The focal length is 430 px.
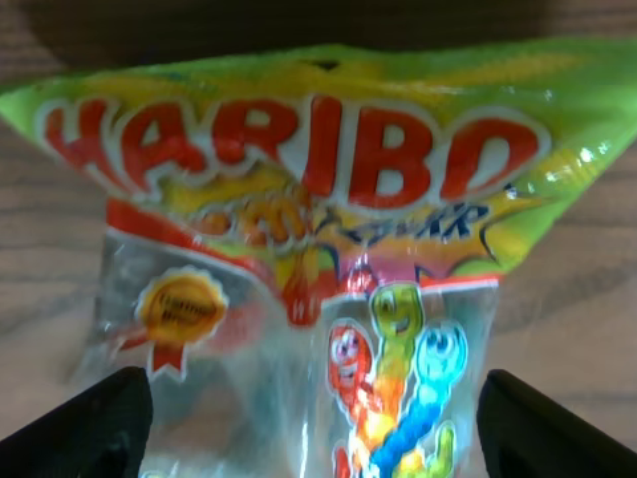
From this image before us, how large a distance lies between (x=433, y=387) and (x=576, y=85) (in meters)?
0.079

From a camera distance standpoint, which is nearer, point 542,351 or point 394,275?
point 394,275

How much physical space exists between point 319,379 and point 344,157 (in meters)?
0.062

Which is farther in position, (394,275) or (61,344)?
(61,344)

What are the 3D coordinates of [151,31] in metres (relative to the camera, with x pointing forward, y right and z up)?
(0.111, -0.044, 0.054)

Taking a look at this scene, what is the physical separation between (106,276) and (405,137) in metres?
0.098

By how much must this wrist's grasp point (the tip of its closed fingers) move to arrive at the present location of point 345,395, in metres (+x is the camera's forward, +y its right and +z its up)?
(0.018, 0.010, -0.007)

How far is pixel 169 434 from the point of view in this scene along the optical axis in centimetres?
12.2

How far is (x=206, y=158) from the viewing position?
0.082 m

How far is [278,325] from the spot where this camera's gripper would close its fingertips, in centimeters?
2.3

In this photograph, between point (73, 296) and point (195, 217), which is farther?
point (73, 296)

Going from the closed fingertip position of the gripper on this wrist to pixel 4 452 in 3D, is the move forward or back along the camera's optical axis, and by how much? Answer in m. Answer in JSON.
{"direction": "back", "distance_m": 0.036}

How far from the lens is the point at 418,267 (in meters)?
0.110

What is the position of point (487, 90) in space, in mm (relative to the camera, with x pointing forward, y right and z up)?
(79, 31, 27)

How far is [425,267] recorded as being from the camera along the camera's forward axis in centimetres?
11.0

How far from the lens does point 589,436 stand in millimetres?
65

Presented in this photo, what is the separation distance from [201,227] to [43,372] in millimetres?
90

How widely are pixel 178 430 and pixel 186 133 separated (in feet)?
0.285

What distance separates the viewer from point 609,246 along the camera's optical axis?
0.136m

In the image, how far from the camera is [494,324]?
0.465ft

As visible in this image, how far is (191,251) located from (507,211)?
0.078m

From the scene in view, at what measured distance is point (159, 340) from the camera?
0.375ft

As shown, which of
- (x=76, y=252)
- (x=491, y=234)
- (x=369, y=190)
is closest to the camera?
(x=369, y=190)

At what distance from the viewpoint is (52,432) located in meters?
0.066

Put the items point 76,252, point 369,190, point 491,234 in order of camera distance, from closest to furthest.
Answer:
point 369,190 < point 491,234 < point 76,252

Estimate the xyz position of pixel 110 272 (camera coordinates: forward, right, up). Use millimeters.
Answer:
(127, -62, -10)

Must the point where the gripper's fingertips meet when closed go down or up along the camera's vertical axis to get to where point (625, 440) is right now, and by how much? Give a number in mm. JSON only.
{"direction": "down", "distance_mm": 41}
